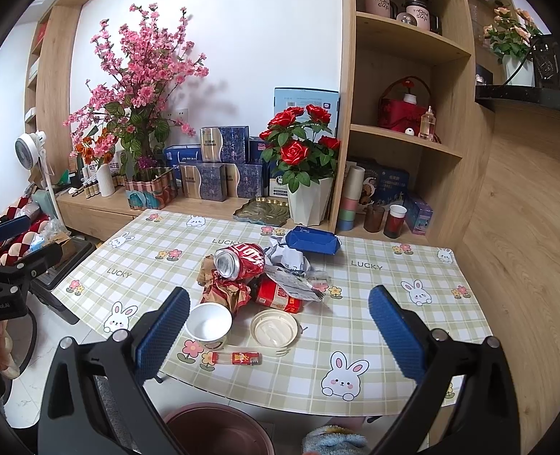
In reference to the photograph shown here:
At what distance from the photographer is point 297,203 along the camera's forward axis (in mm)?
769

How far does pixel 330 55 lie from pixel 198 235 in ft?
3.040

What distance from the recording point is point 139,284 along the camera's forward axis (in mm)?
475

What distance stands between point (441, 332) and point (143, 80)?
1151 mm

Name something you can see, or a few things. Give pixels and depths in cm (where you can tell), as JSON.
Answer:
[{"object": "checked tablecloth", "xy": [388, 280], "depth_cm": 53.6}, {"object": "crushed red can", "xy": [240, 260], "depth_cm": 40.4}, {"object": "blue box", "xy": [312, 240], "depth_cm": 53.1}, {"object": "green tray", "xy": [262, 212], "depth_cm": 90.2}, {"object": "fan", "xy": [30, 143]}, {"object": "brown bin", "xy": [219, 434]}]

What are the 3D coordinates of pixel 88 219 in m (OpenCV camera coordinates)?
(-1.203, -0.053, 1.018)

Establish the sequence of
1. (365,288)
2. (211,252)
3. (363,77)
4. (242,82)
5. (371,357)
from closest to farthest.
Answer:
(371,357) < (365,288) < (211,252) < (363,77) < (242,82)

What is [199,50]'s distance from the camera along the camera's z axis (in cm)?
82.2

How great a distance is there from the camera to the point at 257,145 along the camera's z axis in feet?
3.043

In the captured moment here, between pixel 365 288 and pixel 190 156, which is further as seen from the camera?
pixel 190 156

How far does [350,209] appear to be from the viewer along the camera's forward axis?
75.6cm

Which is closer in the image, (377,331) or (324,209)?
(377,331)

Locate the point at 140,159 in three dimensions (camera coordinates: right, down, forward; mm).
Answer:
(-770, -377, 1020)

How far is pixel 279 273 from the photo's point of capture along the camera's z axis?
49.8 centimetres

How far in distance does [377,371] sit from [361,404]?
0.075m

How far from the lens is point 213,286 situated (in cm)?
42.6

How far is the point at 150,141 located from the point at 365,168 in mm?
1146

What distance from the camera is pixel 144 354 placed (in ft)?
0.204
